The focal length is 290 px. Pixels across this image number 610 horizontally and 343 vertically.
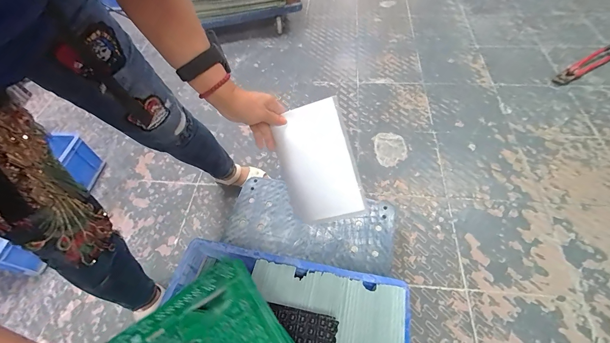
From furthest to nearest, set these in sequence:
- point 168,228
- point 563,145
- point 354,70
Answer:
point 354,70, point 563,145, point 168,228

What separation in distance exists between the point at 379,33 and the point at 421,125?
29.39 inches

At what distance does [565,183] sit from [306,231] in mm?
969

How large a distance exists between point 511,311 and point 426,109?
82.4 cm

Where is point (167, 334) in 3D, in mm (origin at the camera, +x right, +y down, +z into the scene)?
(-182, 215, 379)

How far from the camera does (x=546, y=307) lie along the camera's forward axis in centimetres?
82.3

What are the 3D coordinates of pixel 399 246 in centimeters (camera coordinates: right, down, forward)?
(30.7, 24.4, 93.6)

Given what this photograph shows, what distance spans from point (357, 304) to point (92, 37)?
648 millimetres

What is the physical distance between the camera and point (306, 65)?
1508 millimetres

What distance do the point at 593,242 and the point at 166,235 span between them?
1.410m

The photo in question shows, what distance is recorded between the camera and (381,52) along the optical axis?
1.548 metres

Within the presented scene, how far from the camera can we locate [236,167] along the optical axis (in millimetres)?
1061

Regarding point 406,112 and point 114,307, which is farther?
point 406,112

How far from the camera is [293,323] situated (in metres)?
0.487

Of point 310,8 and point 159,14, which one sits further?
point 310,8

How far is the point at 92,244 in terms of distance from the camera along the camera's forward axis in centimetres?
53.0

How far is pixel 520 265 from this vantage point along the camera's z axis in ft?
2.922

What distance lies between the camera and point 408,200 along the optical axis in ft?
3.373

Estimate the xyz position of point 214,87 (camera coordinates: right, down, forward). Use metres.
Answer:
(-0.142, -0.131, 0.450)

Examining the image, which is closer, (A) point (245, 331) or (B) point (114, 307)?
(A) point (245, 331)

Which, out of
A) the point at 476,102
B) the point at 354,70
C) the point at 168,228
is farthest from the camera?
the point at 354,70

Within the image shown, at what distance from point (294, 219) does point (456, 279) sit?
524 mm

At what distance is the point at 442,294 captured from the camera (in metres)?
0.845
